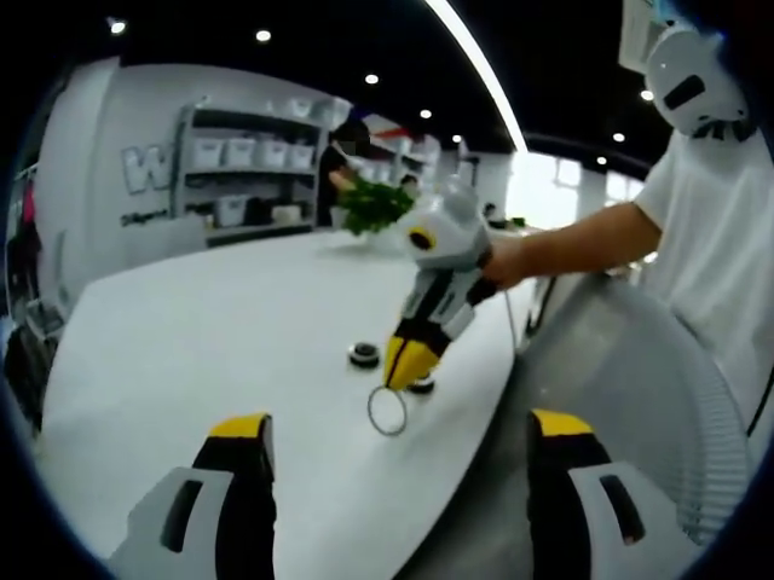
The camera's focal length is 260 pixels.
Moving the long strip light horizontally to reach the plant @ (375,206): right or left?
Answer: Left.
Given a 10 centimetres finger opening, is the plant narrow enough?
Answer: No.
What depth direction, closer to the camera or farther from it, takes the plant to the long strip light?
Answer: Farther.
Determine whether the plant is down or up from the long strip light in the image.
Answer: Down.
